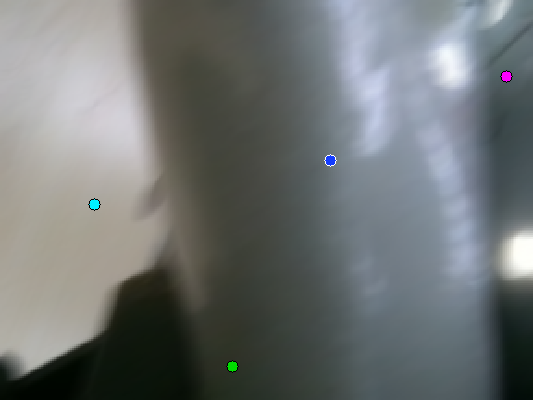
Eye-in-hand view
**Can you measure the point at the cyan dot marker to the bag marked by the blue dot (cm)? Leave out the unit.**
41.0

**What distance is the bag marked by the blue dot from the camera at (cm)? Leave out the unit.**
5.6

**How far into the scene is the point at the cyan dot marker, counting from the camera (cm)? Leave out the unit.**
43.6

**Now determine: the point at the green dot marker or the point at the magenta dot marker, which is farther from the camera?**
point at the magenta dot marker

